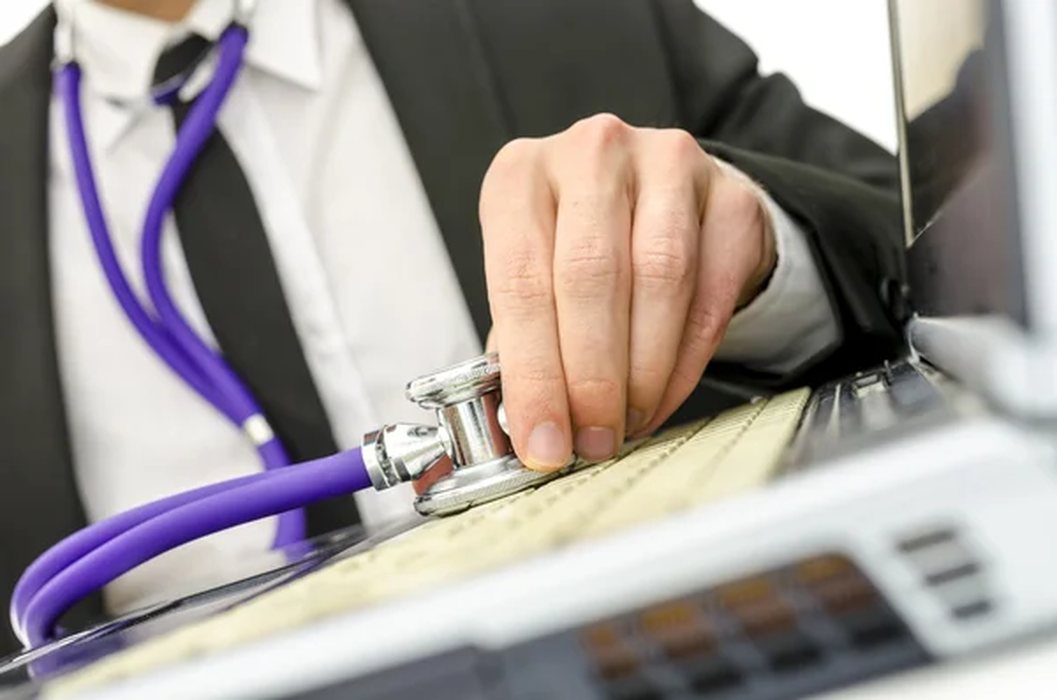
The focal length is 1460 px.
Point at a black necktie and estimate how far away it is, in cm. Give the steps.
Location: (247, 295)
Edges: (162, 55), (332, 531)
Apparent span = √((332 - 162)² + (531 - 55)²) = 505 px
Actual span ≈ 24.4 cm
Distance from the camera = focal length · actual span / apparent span = 1460 · 24.4 / 505 = 70.5 cm
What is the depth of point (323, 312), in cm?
72.8
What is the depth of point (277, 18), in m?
0.755
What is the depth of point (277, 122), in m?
0.751
